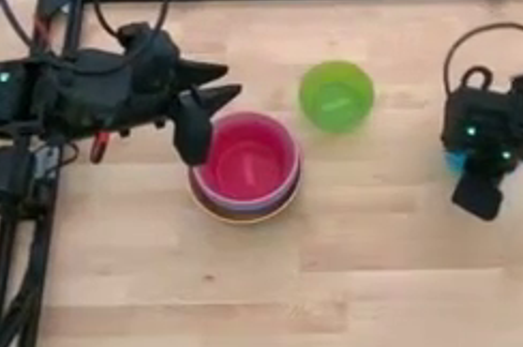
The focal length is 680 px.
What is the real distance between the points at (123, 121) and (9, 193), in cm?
28.6
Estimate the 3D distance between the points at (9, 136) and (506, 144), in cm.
57.2
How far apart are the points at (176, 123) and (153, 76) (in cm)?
5.5
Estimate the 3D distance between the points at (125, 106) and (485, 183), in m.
0.465
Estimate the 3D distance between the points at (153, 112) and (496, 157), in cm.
44.0
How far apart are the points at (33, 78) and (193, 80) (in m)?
0.185
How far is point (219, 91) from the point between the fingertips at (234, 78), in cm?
4.3
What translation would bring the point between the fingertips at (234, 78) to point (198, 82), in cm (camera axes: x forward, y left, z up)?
0.1, 4.4, -0.5
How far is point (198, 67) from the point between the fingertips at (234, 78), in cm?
4.5
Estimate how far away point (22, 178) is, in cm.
91.5
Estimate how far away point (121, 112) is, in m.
0.716
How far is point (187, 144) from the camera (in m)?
0.707
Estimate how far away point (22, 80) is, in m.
0.681
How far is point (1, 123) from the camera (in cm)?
66.3
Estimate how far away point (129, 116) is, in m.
0.723
